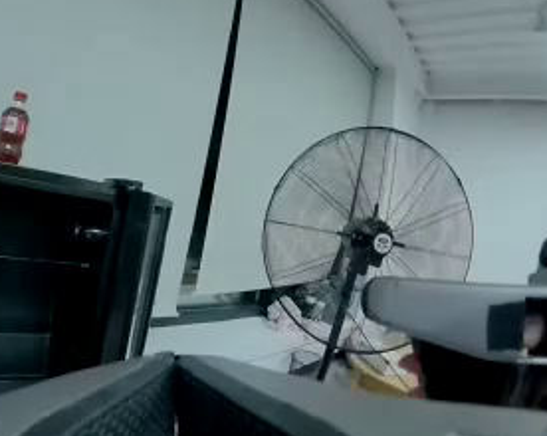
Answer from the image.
(1) At what distance from the camera does the point at (x=14, y=280) appear? Measure in m.
Solution: Approx. 0.57 metres
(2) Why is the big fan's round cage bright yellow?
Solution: The fan's round cage is actually black, not yellow.
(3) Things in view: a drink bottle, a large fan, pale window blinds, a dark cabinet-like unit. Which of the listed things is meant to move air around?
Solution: Fan
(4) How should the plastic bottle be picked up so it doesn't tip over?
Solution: Grip gently around its middle
